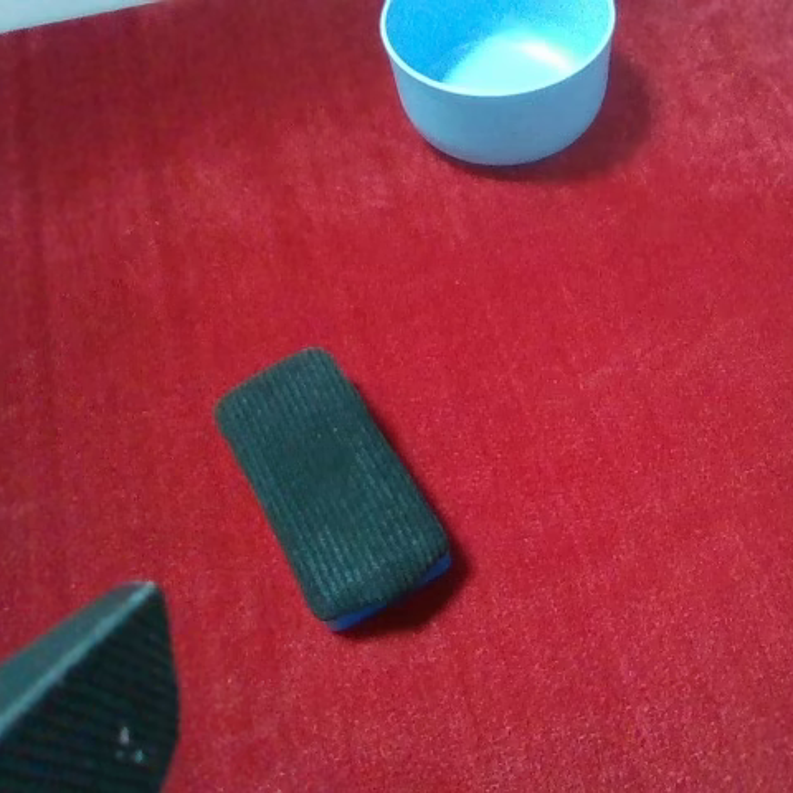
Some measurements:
Query: From fingertips to the sponge, what's the distance? No need to be exact.
Result: around 268 millimetres
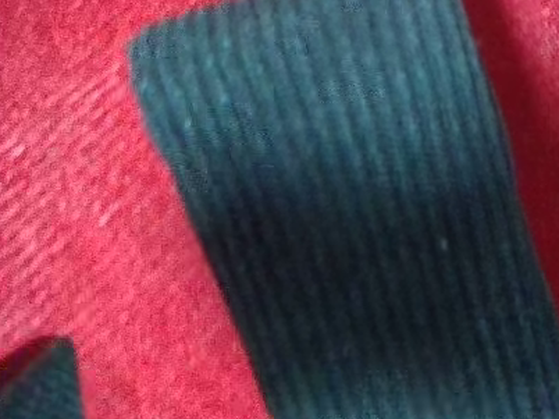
Query: From fingertips to the sponge @ (x=363, y=227), what's the distance? No need to be exact.
Result: around 25 millimetres
